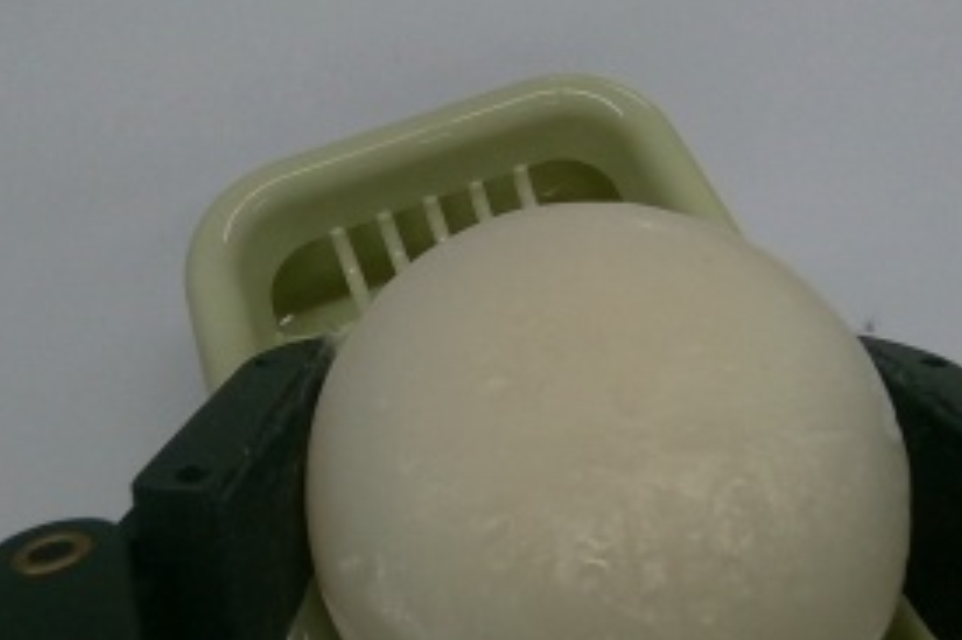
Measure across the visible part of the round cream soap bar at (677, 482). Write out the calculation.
Actual span ≈ 6.1 cm
Edges: (309, 482), (907, 482)
Apparent span = 907 - 309 = 598 px
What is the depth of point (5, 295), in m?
0.155
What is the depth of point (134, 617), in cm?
5.7
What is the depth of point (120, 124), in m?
0.172
